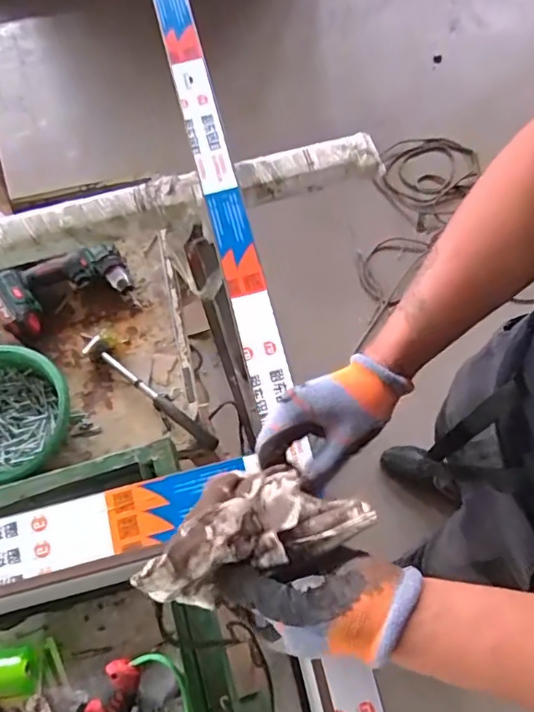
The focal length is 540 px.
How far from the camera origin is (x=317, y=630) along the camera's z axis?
327mm

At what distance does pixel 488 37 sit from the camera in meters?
2.00

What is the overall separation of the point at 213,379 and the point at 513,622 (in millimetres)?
1248

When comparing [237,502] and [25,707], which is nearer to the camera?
[237,502]

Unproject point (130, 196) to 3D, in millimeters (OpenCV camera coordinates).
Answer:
(-194, -226, 798)

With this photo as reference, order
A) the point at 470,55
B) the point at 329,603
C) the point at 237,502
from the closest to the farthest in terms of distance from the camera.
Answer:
the point at 329,603, the point at 237,502, the point at 470,55

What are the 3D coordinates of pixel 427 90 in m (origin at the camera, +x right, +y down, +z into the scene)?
(0.588, -0.966, 2.020)

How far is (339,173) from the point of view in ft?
2.65

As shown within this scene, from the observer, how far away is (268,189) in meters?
0.81

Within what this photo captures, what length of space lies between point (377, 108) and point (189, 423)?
160.1 centimetres

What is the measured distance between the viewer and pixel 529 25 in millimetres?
1972

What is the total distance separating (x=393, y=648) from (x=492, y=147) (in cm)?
207.0

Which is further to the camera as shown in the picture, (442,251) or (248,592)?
(442,251)

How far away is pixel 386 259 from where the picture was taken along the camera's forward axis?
68.50 inches

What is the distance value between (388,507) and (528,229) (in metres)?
1.03

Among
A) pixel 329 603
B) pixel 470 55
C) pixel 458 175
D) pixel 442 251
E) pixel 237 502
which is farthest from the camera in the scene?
pixel 470 55

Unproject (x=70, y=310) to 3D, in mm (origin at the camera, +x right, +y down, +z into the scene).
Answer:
(-369, -82, 1035)

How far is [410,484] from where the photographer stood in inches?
53.38

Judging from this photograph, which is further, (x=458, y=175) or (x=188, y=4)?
(x=458, y=175)

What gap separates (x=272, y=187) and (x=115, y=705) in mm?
720

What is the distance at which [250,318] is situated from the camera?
0.64 metres

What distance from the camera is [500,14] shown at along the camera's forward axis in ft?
6.69

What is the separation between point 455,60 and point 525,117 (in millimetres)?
330
